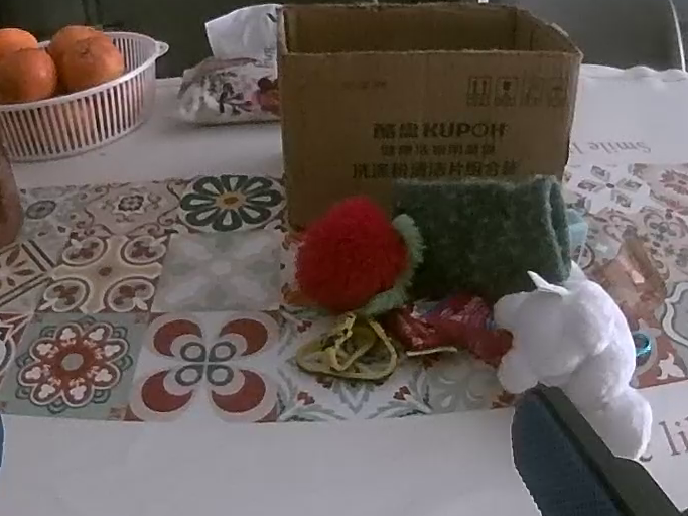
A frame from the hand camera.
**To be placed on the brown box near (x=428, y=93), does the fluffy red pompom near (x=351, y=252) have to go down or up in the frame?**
up

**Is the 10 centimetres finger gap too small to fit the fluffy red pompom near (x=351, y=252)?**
no

